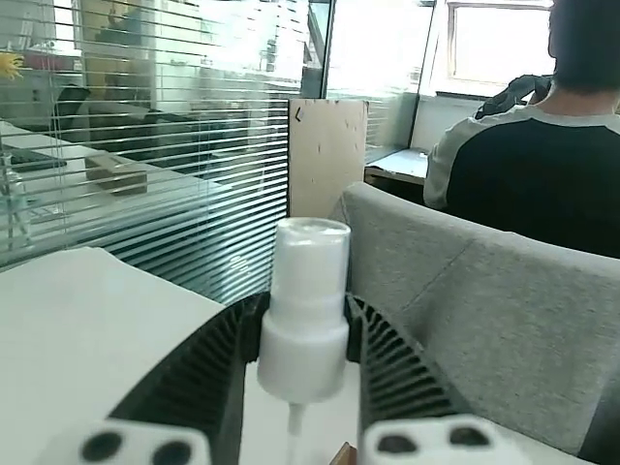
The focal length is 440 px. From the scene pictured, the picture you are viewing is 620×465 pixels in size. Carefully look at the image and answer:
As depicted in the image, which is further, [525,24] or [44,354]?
[525,24]

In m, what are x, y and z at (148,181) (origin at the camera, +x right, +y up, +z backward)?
(-0.393, 0.118, -1.010)

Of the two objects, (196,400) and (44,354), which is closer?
(196,400)

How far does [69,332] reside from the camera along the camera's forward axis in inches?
19.84

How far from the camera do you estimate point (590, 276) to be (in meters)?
0.410

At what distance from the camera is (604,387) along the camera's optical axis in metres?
0.444

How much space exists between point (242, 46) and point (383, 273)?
88.2 cm

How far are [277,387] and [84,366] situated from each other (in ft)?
1.382

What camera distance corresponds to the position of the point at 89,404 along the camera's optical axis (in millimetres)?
413

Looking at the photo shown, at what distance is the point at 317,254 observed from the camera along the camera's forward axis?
115mm

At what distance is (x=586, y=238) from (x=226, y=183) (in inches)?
34.69

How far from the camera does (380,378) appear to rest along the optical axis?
9.4 centimetres

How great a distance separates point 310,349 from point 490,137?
2.437ft

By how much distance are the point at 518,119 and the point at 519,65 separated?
1.757 m

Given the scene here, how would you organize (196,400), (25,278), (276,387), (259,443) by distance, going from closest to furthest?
(196,400)
(276,387)
(259,443)
(25,278)

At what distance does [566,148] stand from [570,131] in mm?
30

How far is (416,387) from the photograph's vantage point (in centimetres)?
9.1

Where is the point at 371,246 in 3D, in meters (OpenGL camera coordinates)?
(0.063, -0.017, -0.526)

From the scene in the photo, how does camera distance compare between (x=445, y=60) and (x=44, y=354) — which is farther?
(x=445, y=60)

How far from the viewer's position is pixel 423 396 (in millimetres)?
88

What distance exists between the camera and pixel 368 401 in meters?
0.087

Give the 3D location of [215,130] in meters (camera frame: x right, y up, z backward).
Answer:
(-0.272, 0.270, -1.152)

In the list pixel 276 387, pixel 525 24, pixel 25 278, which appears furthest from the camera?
pixel 525 24
